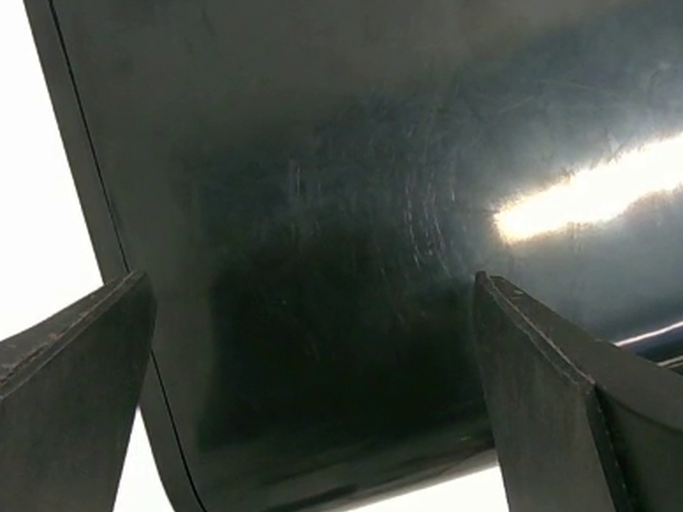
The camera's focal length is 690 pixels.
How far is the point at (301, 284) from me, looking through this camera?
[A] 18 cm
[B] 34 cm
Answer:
A
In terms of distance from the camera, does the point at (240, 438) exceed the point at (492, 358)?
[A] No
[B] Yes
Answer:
B
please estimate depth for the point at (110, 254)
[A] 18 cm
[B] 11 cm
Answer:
A
